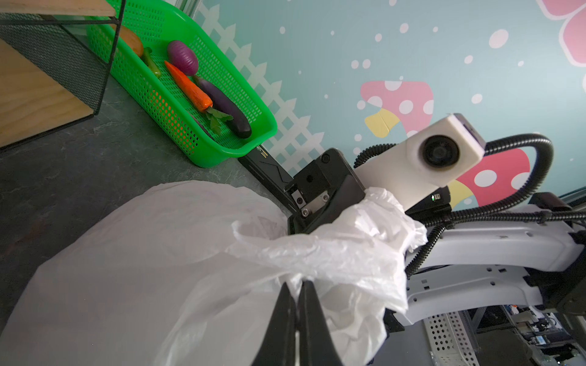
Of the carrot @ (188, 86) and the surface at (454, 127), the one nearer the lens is the surface at (454, 127).
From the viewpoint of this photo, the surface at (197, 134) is 0.333m away.
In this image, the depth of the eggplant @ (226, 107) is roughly 0.519m.
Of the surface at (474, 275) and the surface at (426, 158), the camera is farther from the surface at (474, 275).
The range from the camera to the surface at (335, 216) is 0.128m.
